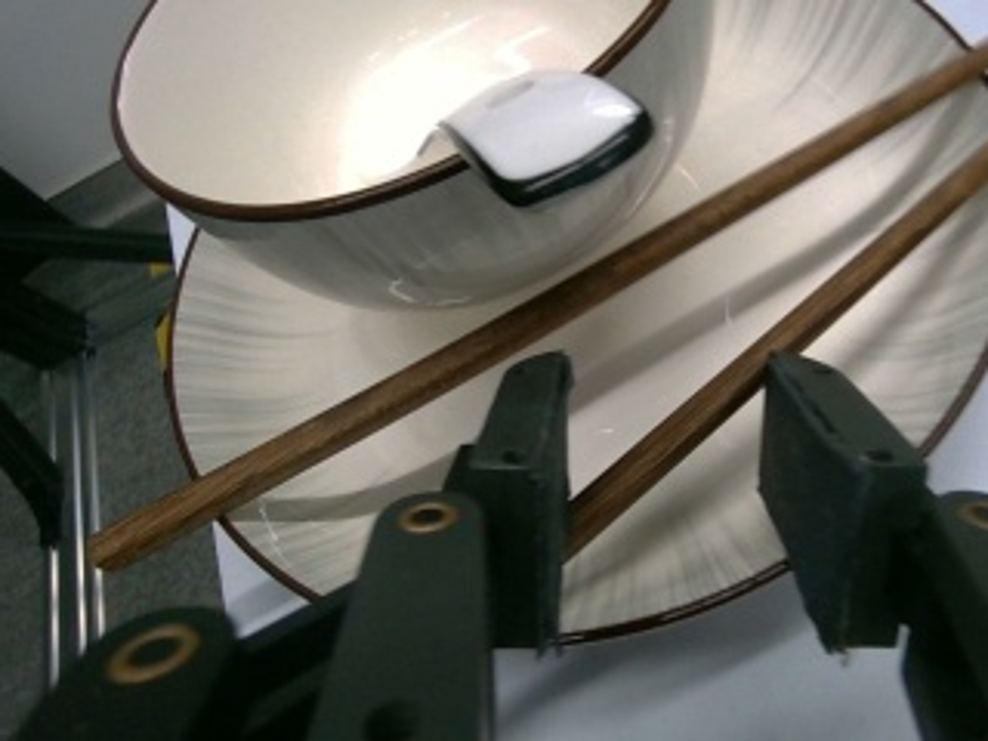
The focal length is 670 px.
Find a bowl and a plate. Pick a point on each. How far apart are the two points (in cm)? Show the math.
Bowl: pixel (285, 100), depth ≈ 15.0 cm
Plate: pixel (279, 350), depth ≈ 16.5 cm
Difference in the image plane ≈ 5.6 cm
Depth difference = 16.5 − 15.0 = 1.5 cm
Distance = √(difference in the image plane² + depth difference²) = √(5.6² + 1.5²) = 5.8 cm
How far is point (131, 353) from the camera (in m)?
1.180
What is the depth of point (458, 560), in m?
0.063
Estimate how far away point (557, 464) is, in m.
0.086
